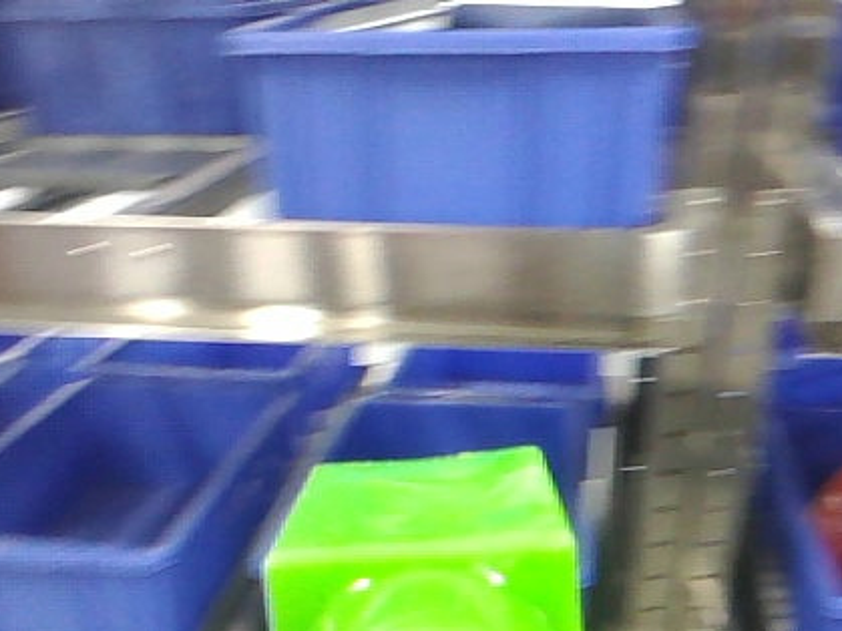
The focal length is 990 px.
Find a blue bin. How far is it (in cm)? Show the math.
Position in the image: (497, 119)
Opposite edges: (262, 110), (674, 119)
Size in the image = sqrt((674 - 262)**2 + (119 - 110)**2) = 412 px
Physical size ~ 34.5 cm
Distance from the camera = focal length * physical size / size in the image = 990 * 34.5 / 412 = 82.9 cm
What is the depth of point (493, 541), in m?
0.109
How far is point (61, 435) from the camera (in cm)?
127.5
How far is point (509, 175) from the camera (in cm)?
83.0
